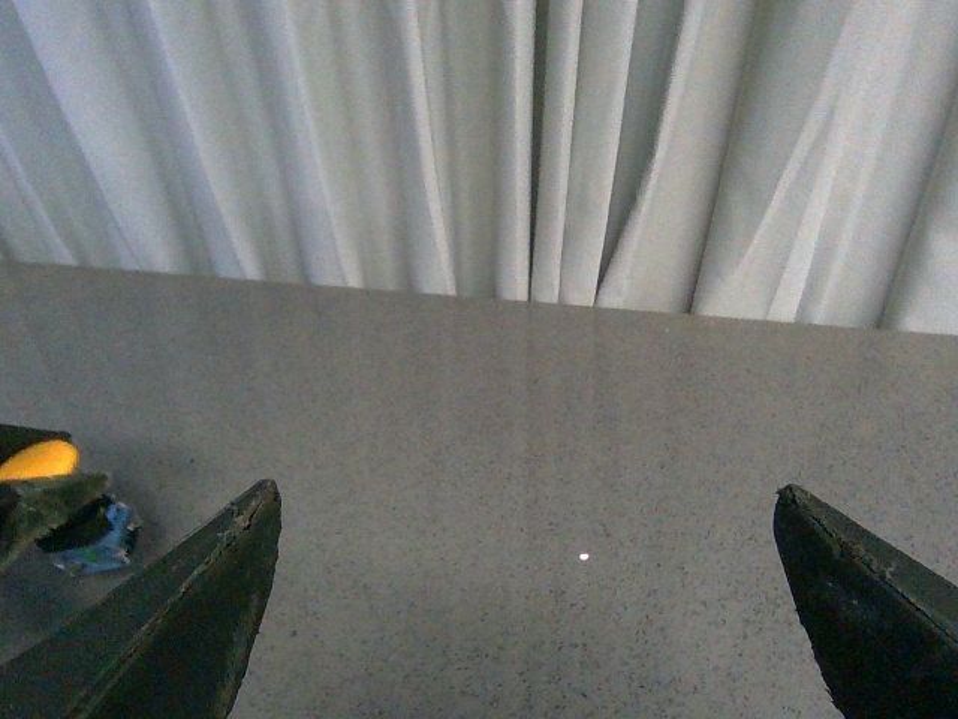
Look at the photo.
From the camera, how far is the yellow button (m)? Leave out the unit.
0.315
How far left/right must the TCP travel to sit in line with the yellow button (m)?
left 0.237
